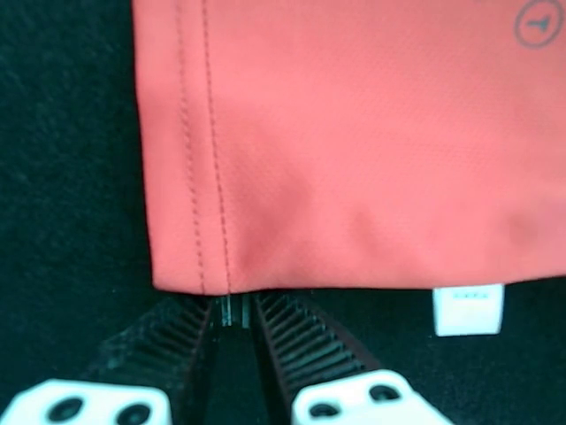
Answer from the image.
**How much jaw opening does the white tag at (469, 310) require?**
2.1 centimetres.

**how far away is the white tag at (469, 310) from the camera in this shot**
12.3 centimetres.

